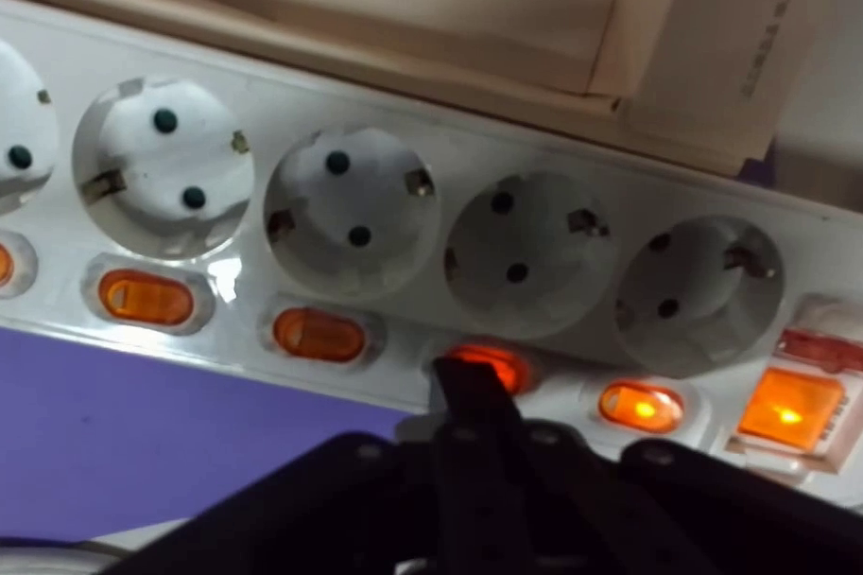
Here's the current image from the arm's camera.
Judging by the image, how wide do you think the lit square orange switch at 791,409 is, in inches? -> ~0.9 inches
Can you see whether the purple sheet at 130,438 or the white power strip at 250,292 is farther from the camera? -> The purple sheet
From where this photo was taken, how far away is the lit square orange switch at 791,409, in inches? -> ~7.0 inches
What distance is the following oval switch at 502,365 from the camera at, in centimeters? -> ~17.0 centimeters
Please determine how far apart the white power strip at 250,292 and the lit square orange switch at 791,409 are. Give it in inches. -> ~5.5 inches
